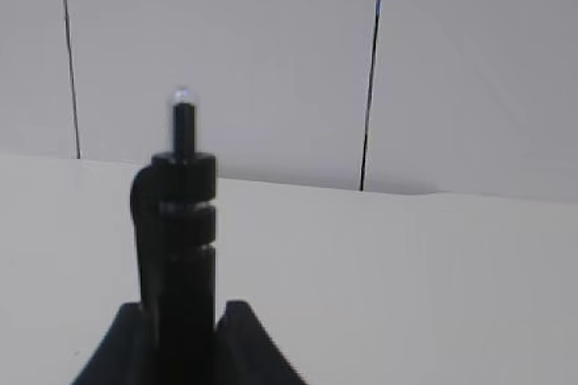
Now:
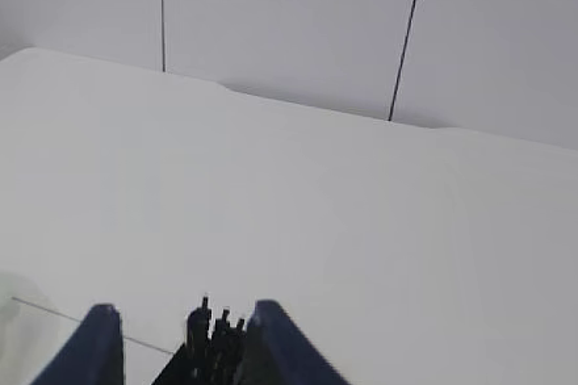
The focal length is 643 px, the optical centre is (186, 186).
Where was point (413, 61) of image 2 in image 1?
[381, 114]
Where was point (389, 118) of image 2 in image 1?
[361, 188]
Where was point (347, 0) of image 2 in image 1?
[294, 47]
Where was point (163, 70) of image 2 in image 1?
[77, 156]
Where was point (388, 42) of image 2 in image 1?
[348, 94]
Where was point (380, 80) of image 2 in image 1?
[343, 142]
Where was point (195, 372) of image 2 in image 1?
out of view
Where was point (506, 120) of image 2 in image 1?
[505, 177]
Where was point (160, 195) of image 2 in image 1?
[70, 301]
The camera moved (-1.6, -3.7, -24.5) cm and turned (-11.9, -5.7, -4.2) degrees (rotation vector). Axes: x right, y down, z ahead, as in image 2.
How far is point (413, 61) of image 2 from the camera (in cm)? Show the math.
In image 1: (381, 114)
Lens distortion: small
With the camera's turn undone = (381, 114) rotated by (11.9, 5.7, 4.2) degrees = (475, -13)
Disparity in y = -13 − 61 = -74 px
Pixels from centre = -13 − 186 = -199 px
Depth = (focal length × move down − pixels from centre × move ahead) / disparity = (643 × (-3.7) − (-199) × (-24.5)) / (-74) = (-2379.1 − 4875.5) / (-74) = -7254.6 / (-74) = 98.0 cm
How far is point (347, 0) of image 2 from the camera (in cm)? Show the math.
In image 1: (294, 47)
Lens distortion: small
With the camera's turn undone = (294, 47) rotated by (11.9, 5.7, 4.2) degrees = (388, -95)
Disparity in y = -95 − 0 = -95 px
Pixels from centre = -95 − 186 = -281 px
Depth = (focal length × move down − pixels from centre × move ahead) / disparity = (643 × (-3.7) − (-281) × (-24.5)) / (-95) = (-2379.1 − 6884.5) / (-95) = -9263.6 / (-95) = 97.5 cm
